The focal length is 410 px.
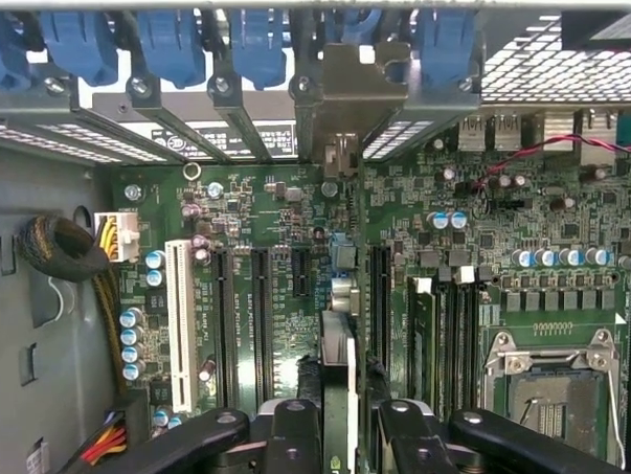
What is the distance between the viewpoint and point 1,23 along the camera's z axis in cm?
8.9

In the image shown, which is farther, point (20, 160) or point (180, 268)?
point (180, 268)

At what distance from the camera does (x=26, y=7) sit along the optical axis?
6.4cm

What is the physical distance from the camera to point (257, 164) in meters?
0.212

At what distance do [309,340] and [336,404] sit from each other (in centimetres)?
9.1

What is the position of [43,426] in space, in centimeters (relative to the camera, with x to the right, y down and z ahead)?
(-10.8, 7.6, 16.1)

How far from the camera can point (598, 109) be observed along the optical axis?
0.600 feet

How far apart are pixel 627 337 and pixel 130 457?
253 mm

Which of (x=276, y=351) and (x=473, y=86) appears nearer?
(x=473, y=86)

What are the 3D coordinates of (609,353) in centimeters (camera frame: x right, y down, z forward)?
(16.1, 6.4, 22.1)

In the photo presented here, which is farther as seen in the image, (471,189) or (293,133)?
(471,189)

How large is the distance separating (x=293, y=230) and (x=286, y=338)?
0.057m

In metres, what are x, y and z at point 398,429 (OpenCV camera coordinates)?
(0.019, 0.044, 0.092)

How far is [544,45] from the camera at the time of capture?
116 millimetres

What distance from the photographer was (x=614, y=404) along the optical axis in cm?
22.2

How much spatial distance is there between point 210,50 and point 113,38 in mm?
22

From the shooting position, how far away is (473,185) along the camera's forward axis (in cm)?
21.1

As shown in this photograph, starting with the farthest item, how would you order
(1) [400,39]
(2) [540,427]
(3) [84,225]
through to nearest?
1. (2) [540,427]
2. (3) [84,225]
3. (1) [400,39]

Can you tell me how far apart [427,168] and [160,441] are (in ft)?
0.576

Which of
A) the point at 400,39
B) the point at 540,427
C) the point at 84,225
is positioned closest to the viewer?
the point at 400,39

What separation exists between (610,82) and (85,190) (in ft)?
0.742

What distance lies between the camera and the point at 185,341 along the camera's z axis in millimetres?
205

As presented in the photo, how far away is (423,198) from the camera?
215mm
